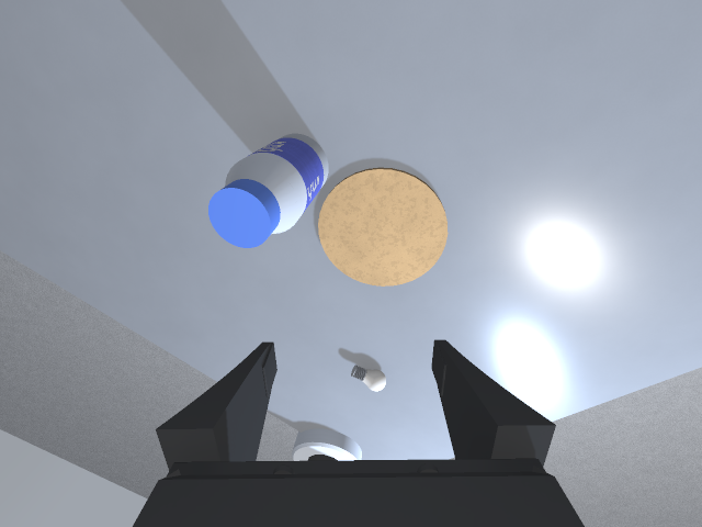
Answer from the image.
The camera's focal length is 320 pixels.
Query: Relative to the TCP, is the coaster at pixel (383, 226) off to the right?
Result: yes
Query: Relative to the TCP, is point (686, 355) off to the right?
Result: yes
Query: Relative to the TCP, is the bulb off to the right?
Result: yes
